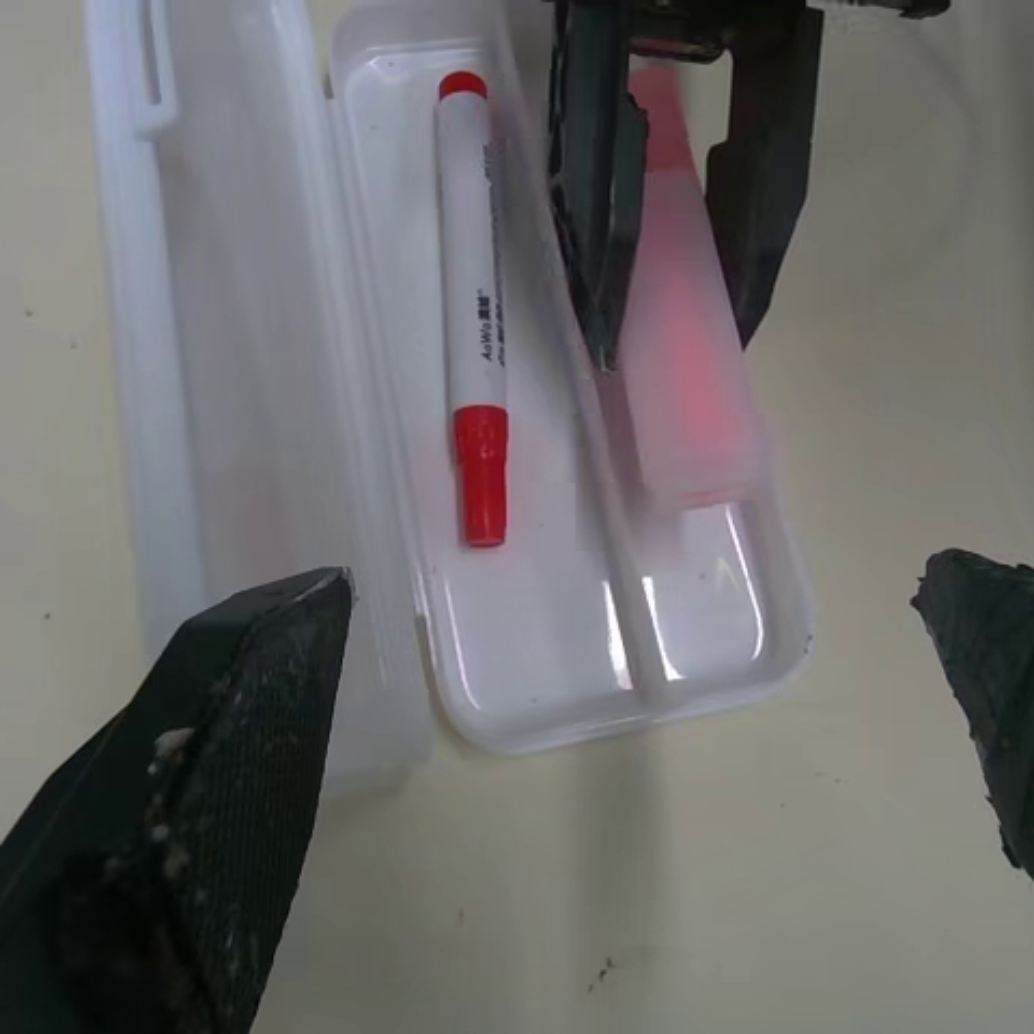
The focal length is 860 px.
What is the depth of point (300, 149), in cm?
21.5
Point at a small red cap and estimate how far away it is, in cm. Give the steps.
Position in the image: (481, 425)
Opposite edges: (481, 406), (481, 548)
Span in the image = 548 - 406 = 142 px
True span ≈ 3.3 cm
Distance from the camera = focal length · true span / span in the image = 860 · 3.3 / 142 = 20.0 cm
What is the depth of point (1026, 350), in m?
0.227
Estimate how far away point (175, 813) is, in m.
0.061
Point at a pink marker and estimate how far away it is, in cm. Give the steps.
Position in the image: (477, 365)
Opposite edges: (447, 310), (502, 308)
Span in the image = √((502 - 447)² + (310 - 308)²) = 55 px
True span ≈ 1.3 cm
Distance from the camera = focal length · true span / span in the image = 860 · 1.3 / 55 = 20.3 cm
